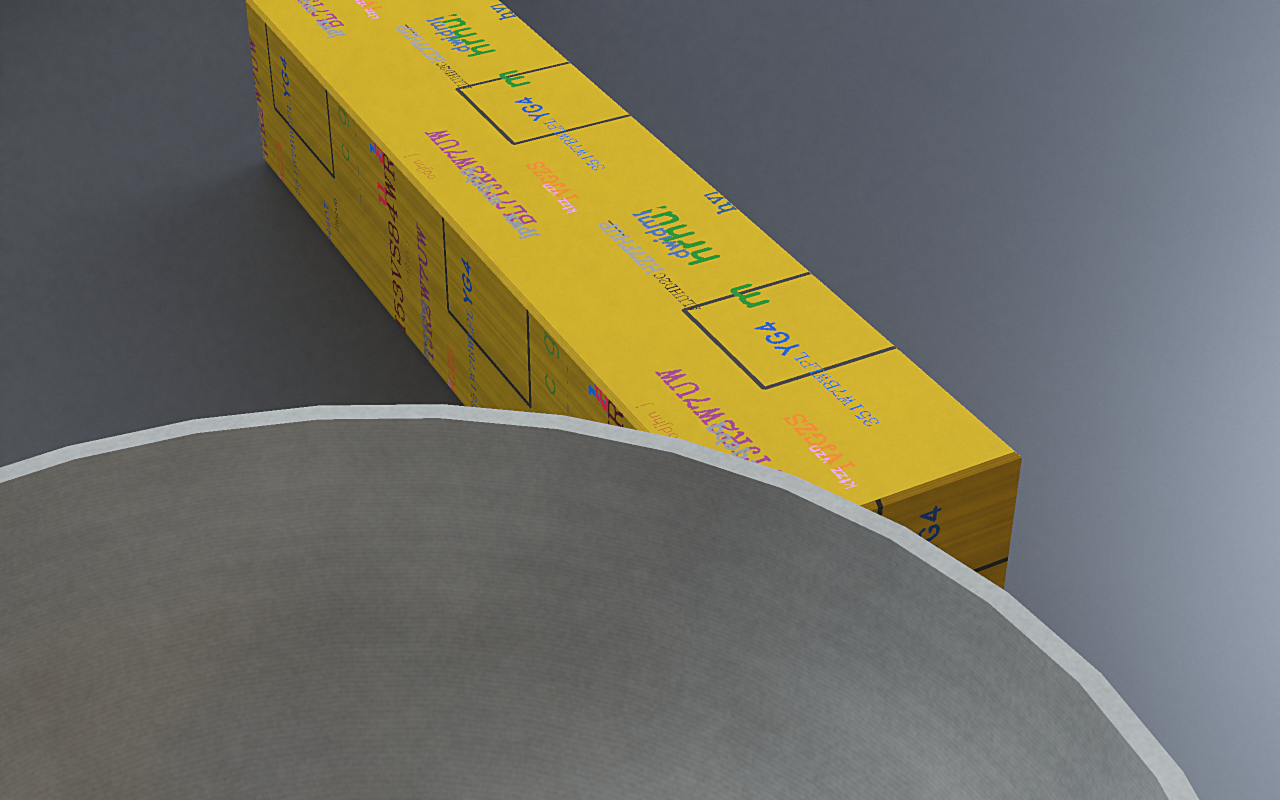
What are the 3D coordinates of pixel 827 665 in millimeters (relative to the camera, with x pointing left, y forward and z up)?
(-23, 254, -32)

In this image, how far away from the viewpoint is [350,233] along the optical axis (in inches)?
15.72

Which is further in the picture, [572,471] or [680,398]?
[680,398]

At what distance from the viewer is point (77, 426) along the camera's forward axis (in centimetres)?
36.3

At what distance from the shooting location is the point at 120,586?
0.264 meters

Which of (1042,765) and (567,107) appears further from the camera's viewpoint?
(567,107)

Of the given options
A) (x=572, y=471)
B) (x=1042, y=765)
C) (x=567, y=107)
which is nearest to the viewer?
(x=1042, y=765)

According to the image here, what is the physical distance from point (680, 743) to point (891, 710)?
3.0 cm

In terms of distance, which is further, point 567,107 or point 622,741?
point 567,107

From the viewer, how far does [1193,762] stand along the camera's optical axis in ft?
0.978

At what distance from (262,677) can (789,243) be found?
17.7cm

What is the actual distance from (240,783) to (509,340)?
0.096m

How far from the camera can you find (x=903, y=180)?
0.435 m

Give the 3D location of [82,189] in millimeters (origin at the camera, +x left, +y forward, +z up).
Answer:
(114, 430, 43)

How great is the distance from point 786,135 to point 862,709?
8.67 inches

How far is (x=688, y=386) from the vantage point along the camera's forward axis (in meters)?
0.309

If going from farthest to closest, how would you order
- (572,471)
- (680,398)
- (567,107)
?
(567,107), (680,398), (572,471)

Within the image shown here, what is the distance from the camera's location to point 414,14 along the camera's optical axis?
1.354ft

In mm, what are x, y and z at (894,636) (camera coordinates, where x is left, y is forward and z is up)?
(-30, 247, -28)

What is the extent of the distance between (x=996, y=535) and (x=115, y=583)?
12.4cm

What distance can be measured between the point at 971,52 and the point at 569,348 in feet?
0.661

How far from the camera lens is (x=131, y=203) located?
426 mm

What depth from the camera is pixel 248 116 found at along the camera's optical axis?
457mm
